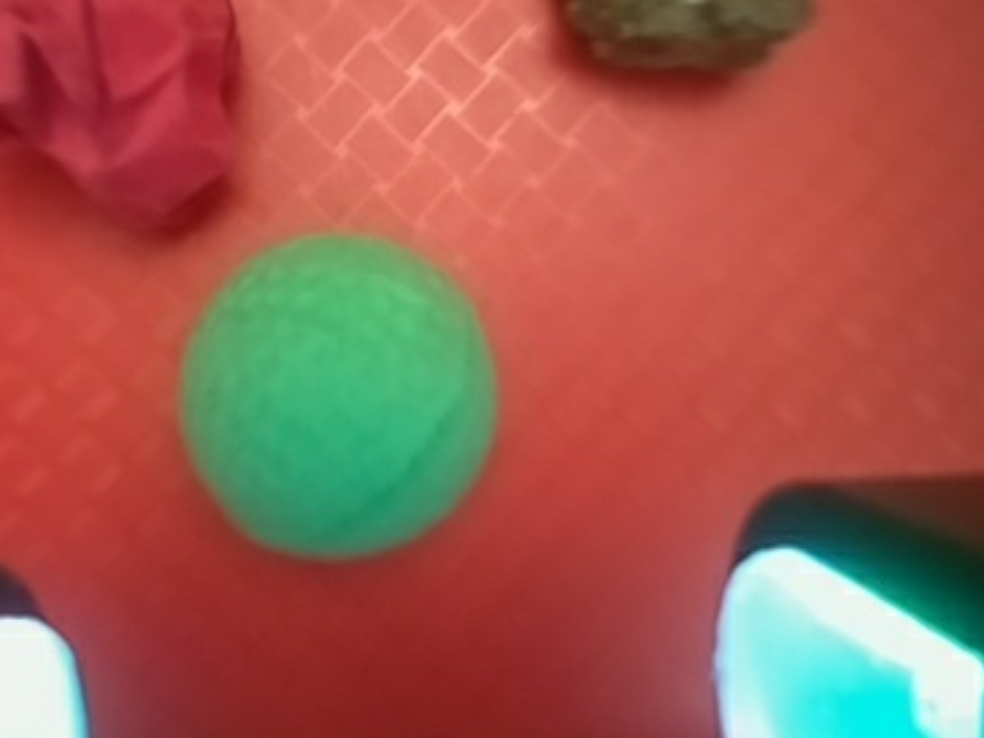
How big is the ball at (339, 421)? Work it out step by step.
Physical size ≈ 3.8 cm
Opposite edges: (339, 236), (339, 558)
Size in pixels = 558 - 236 = 322 px
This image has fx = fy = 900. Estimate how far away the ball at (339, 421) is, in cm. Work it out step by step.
Depth = focal length × physical size / size in pixels = 900 × 3.8 / 322 = 10.6 cm
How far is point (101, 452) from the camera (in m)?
0.135
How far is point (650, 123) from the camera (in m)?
0.138
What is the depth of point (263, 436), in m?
0.099
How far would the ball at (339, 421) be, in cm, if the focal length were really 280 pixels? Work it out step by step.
Depth = focal length × physical size / size in pixels = 280 × 3.8 / 322 = 3.3 cm
